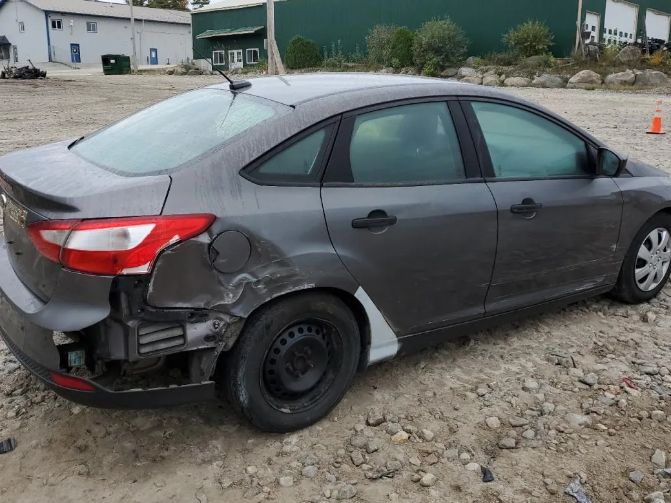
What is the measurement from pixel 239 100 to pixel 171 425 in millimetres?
1665

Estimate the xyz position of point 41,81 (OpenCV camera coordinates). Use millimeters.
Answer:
(-13517, -7817, 29777)

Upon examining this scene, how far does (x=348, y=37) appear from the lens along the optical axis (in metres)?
38.0

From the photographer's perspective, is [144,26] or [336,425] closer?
[336,425]

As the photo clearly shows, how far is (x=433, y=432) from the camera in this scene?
3.07 metres

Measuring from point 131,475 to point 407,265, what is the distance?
1567 mm

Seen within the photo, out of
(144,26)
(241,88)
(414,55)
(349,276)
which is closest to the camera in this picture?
(349,276)

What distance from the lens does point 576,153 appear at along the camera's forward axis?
156 inches

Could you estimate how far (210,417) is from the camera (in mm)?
3166

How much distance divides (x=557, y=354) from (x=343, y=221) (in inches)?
69.3

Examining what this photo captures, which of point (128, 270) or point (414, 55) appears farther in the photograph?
point (414, 55)

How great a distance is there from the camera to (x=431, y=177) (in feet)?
10.9

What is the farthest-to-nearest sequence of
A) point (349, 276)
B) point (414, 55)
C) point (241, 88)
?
1. point (414, 55)
2. point (241, 88)
3. point (349, 276)

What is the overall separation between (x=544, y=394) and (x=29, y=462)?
253 centimetres

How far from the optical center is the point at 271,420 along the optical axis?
115 inches

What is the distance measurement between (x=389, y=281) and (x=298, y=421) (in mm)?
789

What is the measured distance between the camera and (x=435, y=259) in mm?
3250

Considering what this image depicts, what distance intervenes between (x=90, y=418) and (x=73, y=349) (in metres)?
0.71

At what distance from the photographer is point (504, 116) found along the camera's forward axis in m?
3.68

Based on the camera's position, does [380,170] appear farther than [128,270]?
Yes

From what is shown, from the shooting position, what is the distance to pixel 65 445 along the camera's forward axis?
2952mm

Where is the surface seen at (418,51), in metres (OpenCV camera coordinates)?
(3.93, -9.44, 30.15)

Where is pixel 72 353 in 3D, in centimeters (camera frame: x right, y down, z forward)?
(-106, 41, 259)
